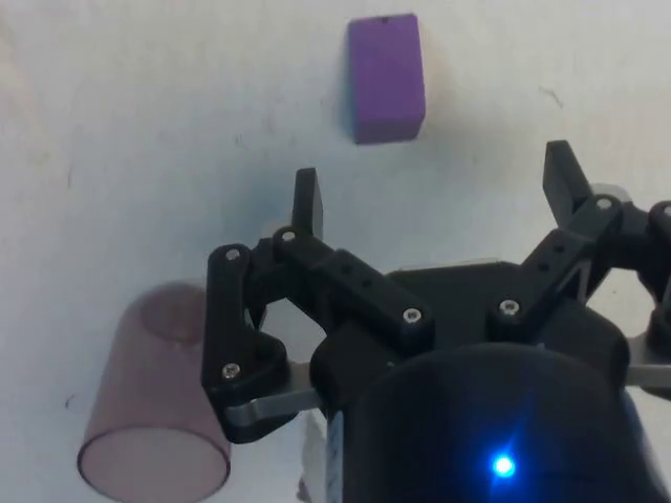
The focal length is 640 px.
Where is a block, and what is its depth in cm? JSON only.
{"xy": [385, 47], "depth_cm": 26.4}
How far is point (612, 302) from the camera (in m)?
0.391
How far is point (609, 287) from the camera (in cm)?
38.3
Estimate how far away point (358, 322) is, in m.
0.146
